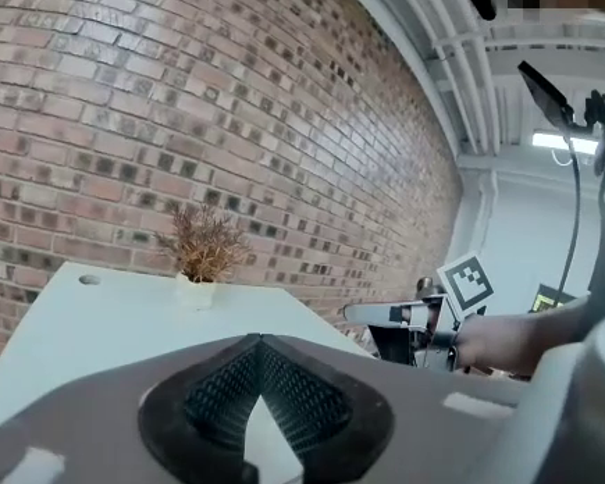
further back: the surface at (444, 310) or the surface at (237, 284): The surface at (237, 284).
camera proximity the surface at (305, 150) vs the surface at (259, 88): The surface at (259, 88).
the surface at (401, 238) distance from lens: 1625mm.
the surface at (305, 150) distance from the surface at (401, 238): 1160mm.
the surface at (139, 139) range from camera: 426mm.
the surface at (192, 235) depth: 413mm.
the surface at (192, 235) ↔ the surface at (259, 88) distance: 565mm.
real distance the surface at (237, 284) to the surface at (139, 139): 594mm.
